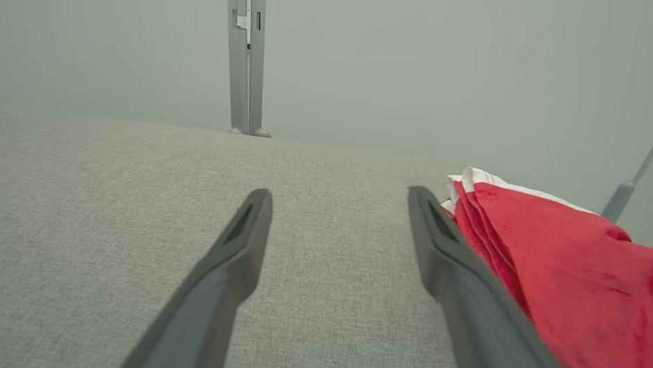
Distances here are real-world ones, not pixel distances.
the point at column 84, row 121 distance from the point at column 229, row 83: 35 centimeters
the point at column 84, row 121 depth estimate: 46 centimeters
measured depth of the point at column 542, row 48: 70 centimeters
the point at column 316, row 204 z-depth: 35 centimeters
